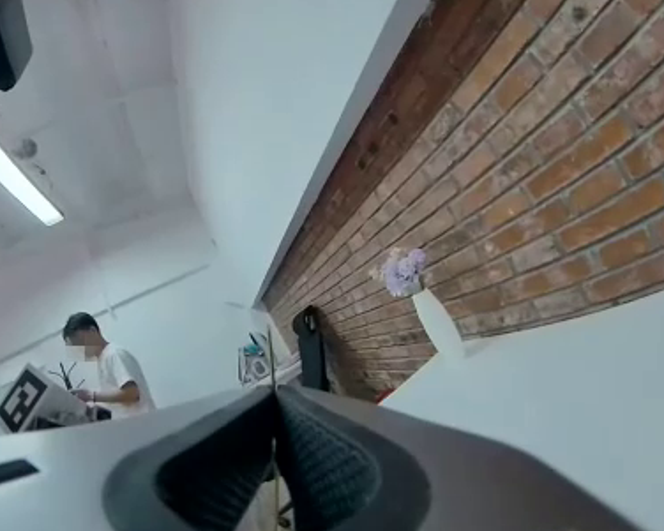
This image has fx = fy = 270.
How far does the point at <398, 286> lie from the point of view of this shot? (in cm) 68.3 centimetres.
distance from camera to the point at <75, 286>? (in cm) 221.4 centimetres.
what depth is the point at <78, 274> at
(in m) 2.273 metres.
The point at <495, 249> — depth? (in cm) 61.5 centimetres.
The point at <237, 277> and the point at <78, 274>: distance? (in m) 2.014 metres.
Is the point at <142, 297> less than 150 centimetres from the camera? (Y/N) N.
